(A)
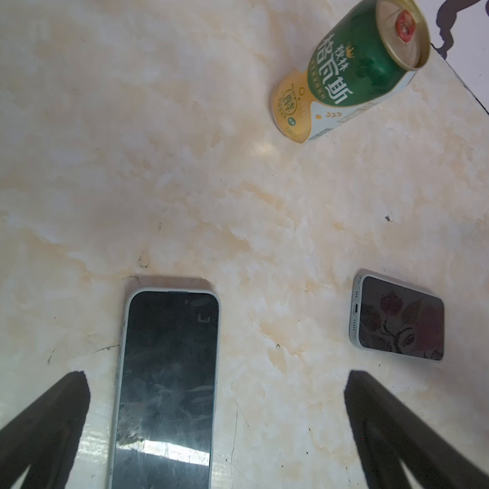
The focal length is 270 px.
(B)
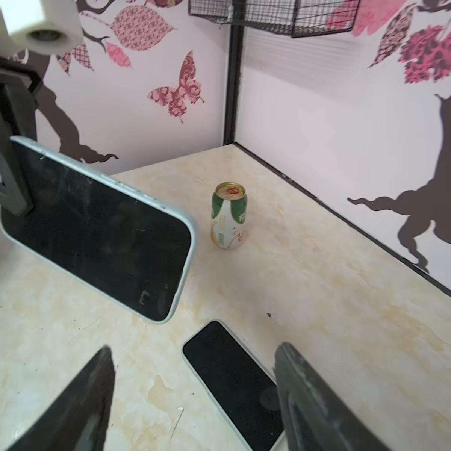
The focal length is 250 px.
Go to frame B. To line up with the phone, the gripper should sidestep left.
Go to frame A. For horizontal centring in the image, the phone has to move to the right.
